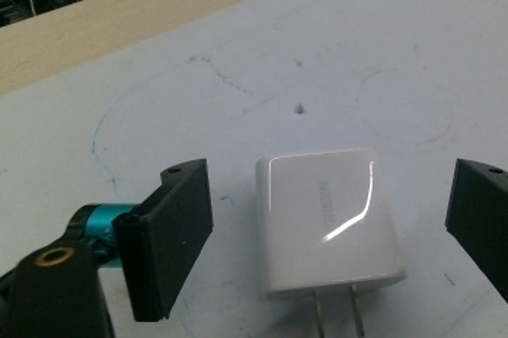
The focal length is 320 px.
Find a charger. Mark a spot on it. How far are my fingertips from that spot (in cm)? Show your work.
Where the fingertips would meet: at (328, 195), depth ≈ 11.4 cm
Charger: at (329, 245), depth ≈ 10.2 cm
Forward = object depth − fingertip depth = 10.2 − 11.4 = -1.2 cm
Right of the fingertips ≈ -0.1 cm
Down from the fingertips ≈ 1.5 cm
Total distance = √(forward² + right² + down²) = √((-1.2)² + (-0.1)² + 1.5²) = 1.9 cm
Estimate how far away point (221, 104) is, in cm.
16.3
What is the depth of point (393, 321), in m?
0.117
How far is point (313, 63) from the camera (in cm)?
17.9
